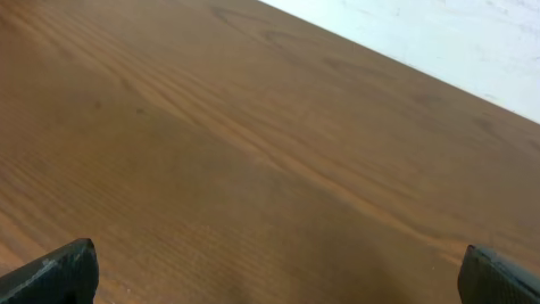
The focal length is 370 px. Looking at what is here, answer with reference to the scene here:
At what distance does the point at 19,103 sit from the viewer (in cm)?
32.7

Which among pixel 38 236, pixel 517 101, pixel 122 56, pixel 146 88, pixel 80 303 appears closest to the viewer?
pixel 80 303

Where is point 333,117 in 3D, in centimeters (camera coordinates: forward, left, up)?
(42.4, -7.4, 4.0)

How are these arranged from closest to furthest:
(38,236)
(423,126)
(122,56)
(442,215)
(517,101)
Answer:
1. (38,236)
2. (442,215)
3. (122,56)
4. (423,126)
5. (517,101)

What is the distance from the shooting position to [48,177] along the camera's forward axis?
279 millimetres

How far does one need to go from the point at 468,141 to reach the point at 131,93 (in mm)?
402

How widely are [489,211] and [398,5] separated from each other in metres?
0.333

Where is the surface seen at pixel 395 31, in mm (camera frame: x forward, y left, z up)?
(566, -197, 189)

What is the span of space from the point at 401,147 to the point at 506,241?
0.136 meters

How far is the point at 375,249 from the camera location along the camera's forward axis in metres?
0.301

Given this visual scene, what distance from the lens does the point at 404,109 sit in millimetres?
476

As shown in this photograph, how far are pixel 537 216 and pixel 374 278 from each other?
0.225 metres

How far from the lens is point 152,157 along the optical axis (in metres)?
0.317

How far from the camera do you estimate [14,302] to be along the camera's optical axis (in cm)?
6.9

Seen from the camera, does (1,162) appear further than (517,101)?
No

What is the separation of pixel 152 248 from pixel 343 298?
13.8cm

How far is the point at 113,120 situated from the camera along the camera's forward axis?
338mm

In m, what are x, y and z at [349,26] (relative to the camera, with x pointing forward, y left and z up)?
(0.595, -0.131, 0.206)

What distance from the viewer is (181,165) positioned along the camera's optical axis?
31.8 centimetres

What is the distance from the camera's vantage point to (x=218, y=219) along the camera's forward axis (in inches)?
11.32

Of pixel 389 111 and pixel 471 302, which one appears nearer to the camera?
pixel 471 302

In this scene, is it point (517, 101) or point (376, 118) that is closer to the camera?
point (376, 118)

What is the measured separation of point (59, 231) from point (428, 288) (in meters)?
0.270
